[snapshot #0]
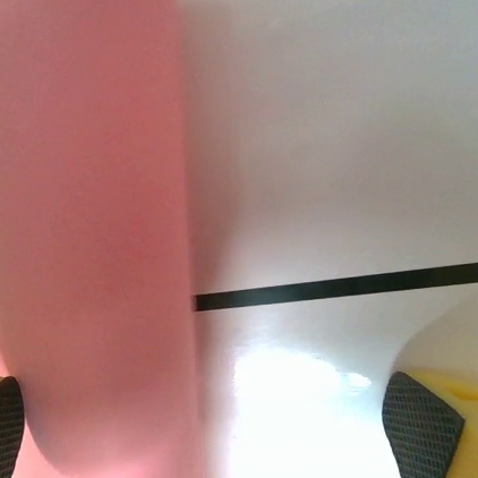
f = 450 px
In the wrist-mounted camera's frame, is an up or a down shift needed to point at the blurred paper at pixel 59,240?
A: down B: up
B
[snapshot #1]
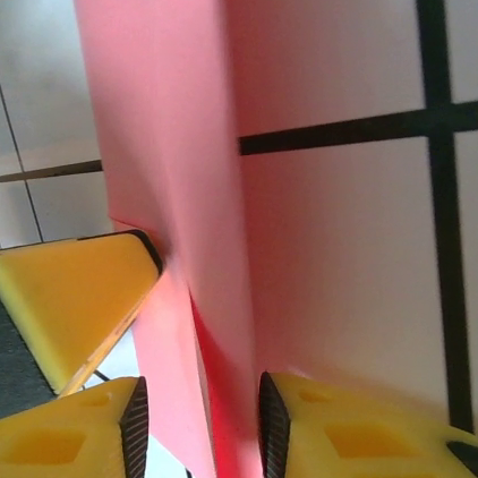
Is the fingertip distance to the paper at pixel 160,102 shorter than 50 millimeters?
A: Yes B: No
B
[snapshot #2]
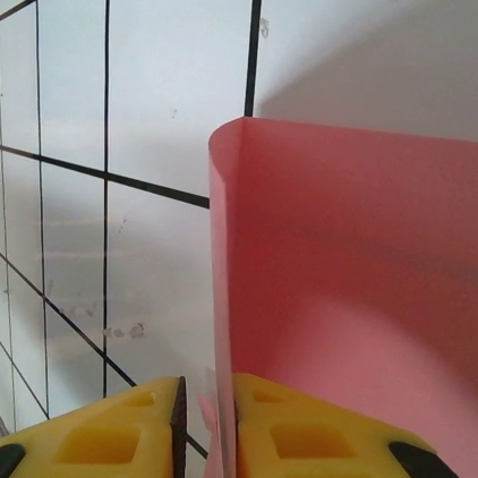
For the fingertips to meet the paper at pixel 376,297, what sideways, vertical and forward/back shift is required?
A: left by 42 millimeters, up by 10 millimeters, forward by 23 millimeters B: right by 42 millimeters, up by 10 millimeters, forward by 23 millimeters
B
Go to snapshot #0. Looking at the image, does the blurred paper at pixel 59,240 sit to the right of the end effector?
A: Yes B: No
B
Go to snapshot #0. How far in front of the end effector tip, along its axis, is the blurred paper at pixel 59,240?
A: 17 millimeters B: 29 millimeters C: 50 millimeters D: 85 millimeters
B
